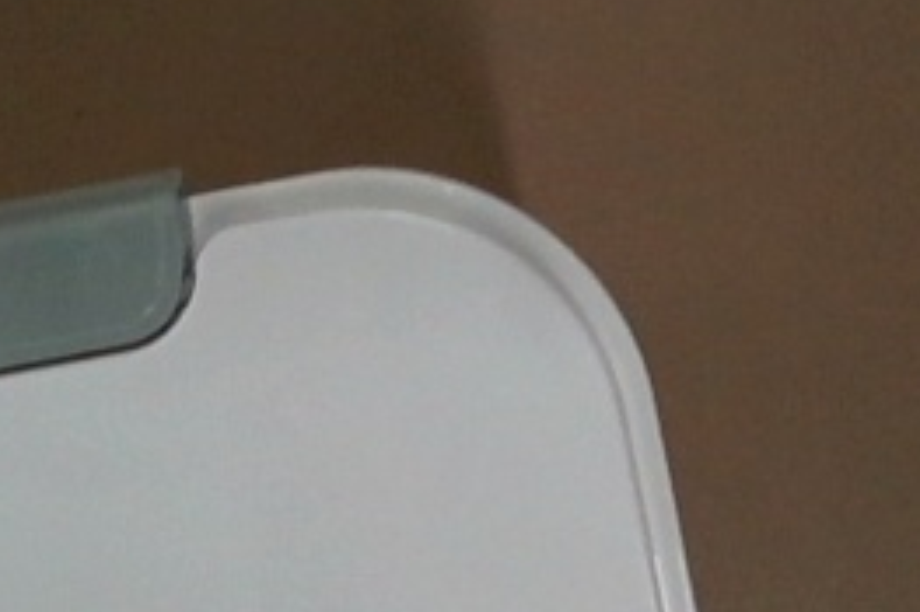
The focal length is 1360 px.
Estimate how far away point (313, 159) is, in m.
0.427
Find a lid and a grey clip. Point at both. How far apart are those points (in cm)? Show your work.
Lid: at (351, 533), depth ~ 27.8 cm
Grey clip: at (64, 278), depth ~ 26.9 cm
Offset in the image plane ~ 7.6 cm
Depth offset = 27.8 - 26.9 = 0.9 cm
Distance = sqrt(offset in the image plane**2 + depth offset**2) = sqrt(7.6**2 + 0.9**2) = 7.7 cm
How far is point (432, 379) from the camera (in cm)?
27.5
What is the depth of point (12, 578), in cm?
27.7
